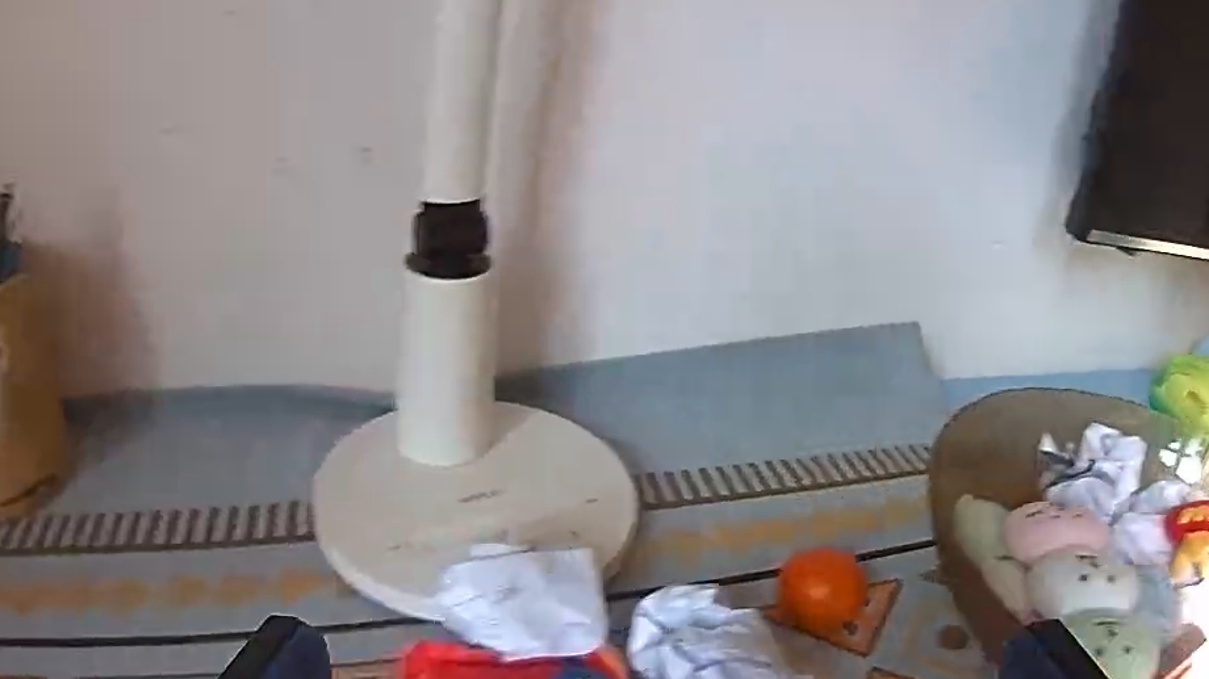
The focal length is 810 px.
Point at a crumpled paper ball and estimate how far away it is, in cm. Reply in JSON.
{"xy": [712, 671], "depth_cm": 27.3}
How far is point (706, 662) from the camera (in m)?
0.276
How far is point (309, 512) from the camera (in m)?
0.367
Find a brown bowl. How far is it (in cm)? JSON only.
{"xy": [982, 435], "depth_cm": 40.2}
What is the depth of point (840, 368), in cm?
52.7
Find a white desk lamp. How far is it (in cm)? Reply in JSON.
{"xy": [469, 507], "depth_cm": 36.9}
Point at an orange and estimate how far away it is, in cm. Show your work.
Pixel: (820, 589)
Endpoints: (812, 637), (831, 549)
Apparent size = sqrt((831 - 812)**2 + (637 - 549)**2) = 90 px
True size ~ 4.1 cm
Distance = focal length * true size / apparent size = 810 * 4.1 / 90 = 36.9 cm
